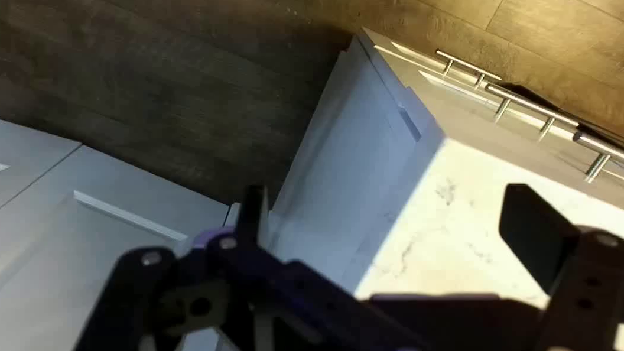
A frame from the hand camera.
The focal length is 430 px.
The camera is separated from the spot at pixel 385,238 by 30.6 cm.
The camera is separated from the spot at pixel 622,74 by 107.7 cm.
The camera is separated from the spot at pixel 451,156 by 27.5 cm.
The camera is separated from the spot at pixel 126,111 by 117.4 cm.
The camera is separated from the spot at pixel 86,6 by 105.5 cm.
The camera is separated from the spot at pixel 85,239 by 100.4 cm.
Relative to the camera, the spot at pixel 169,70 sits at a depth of 111.7 cm.
